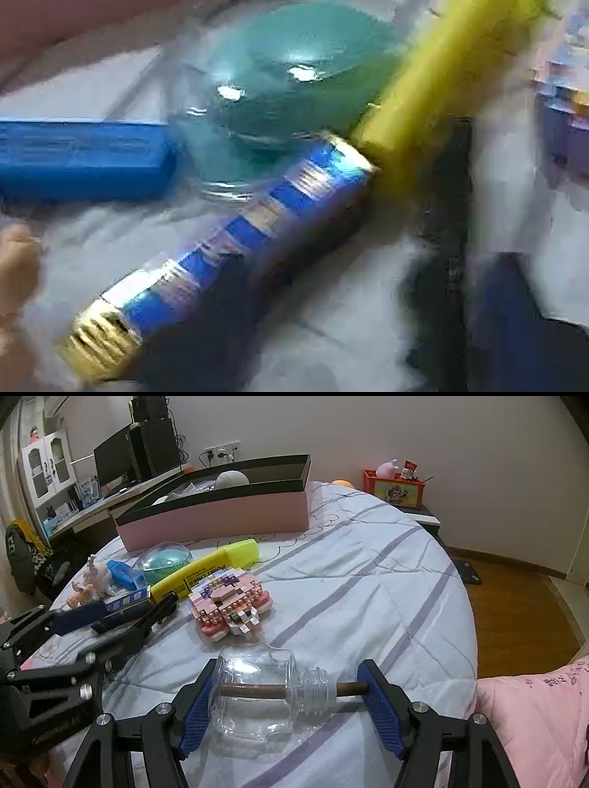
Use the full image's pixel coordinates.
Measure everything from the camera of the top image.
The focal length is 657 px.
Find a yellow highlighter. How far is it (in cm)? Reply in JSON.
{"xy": [456, 60], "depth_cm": 16.6}
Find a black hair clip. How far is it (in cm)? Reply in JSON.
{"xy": [434, 242], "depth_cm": 13.3}
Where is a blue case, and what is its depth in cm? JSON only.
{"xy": [62, 156], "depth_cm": 16.6}
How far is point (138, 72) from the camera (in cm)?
20.7
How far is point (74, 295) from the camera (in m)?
0.144
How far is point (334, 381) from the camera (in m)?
0.124
